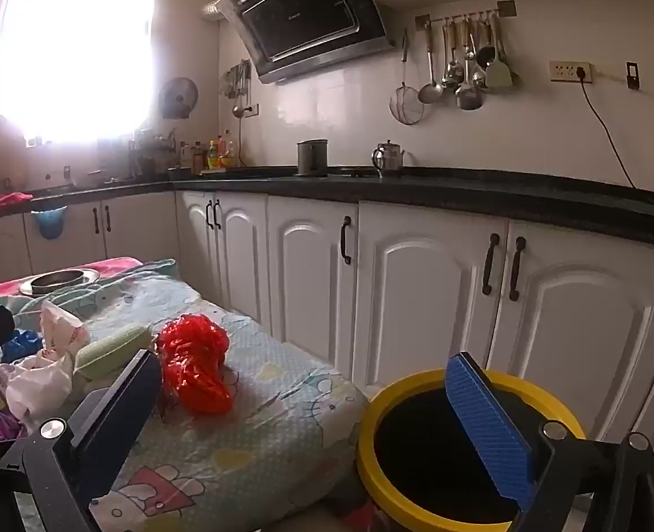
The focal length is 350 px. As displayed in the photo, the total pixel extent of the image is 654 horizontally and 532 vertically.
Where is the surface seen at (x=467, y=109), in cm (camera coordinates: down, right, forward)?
(-57.7, 53.5, 114.0)

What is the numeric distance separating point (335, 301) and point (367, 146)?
2.682 ft

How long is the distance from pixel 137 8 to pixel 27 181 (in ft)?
4.734

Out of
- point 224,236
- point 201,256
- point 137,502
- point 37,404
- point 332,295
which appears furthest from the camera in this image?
point 201,256

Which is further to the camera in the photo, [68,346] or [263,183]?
[263,183]

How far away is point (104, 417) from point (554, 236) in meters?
0.697

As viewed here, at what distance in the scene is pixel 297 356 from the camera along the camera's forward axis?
16.51 inches

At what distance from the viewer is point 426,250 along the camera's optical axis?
2.552 ft

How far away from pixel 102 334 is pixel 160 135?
2041 mm

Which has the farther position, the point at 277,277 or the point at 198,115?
the point at 198,115

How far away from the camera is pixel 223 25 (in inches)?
83.10

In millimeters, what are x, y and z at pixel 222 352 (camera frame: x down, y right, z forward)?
(92, -109, 349)

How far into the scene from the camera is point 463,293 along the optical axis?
0.729m

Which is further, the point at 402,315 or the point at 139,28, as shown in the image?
the point at 139,28

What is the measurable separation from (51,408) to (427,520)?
33.4 centimetres

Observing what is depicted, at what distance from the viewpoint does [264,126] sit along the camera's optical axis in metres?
1.994

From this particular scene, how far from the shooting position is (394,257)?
84.4 cm

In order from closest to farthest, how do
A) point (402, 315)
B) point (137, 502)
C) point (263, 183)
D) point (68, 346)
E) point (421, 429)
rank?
point (137, 502) → point (68, 346) → point (421, 429) → point (402, 315) → point (263, 183)

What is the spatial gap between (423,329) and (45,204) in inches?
64.77

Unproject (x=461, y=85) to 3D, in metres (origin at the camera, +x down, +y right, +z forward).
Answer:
(-0.672, 0.518, 1.123)

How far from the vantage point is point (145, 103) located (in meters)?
1.941

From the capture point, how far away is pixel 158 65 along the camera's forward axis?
1.928m

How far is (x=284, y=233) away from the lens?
113.6 centimetres
